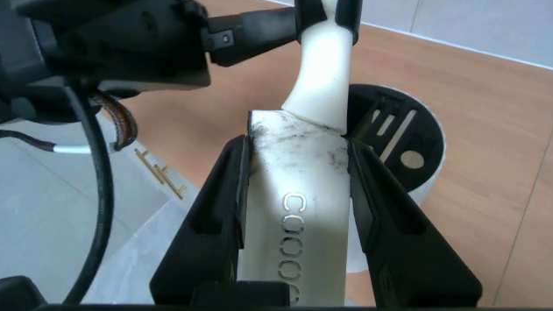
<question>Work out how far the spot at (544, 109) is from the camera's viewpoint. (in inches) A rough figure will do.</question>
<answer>19 in</answer>
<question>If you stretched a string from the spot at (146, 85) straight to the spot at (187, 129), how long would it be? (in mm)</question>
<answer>426 mm</answer>
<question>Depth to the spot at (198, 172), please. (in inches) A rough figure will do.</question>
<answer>20 in</answer>
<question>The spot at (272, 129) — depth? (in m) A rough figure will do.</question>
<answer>0.14 m</answer>
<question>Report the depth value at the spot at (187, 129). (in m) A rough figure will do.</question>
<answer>0.59 m</answer>
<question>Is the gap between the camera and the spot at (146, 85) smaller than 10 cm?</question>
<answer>no</answer>
